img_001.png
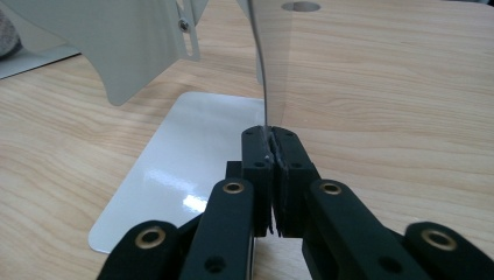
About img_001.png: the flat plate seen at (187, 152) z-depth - 17.0 cm.
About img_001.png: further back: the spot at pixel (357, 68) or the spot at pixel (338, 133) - The spot at pixel (357, 68).
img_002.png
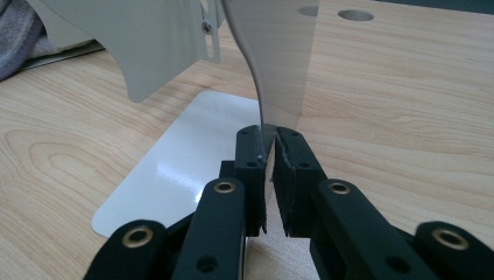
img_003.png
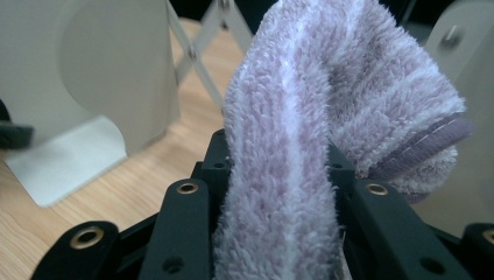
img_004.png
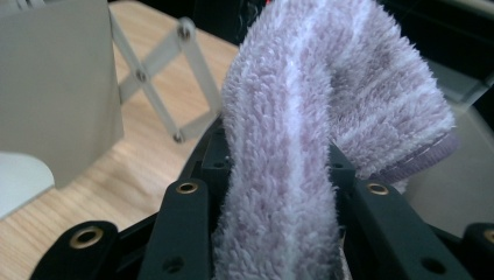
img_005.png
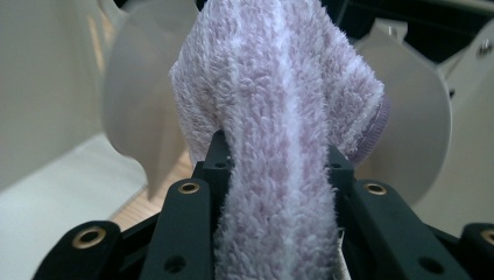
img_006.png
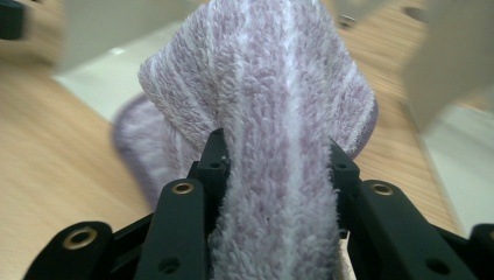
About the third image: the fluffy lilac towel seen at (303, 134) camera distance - 7.6 cm.
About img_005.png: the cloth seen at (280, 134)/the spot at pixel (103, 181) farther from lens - The spot at pixel (103, 181).
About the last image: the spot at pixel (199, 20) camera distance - 10.2 cm.
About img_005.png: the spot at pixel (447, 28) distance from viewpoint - 134.7 cm.
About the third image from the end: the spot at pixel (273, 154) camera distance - 7.4 cm.
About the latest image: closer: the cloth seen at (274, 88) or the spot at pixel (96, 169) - The cloth seen at (274, 88).
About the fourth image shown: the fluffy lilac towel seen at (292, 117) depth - 7.8 cm.
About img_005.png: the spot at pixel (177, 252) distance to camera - 5.0 cm.
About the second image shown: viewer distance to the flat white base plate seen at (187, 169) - 16.0 cm.
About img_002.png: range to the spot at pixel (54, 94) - 22.3 cm.
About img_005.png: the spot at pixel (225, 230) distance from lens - 7.1 cm.
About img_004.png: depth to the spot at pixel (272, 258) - 6.3 cm.
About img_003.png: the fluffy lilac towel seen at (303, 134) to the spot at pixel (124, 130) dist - 20.8 cm.
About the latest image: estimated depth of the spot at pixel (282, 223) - 6.6 cm.
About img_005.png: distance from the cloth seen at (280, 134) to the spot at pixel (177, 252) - 4.2 cm.
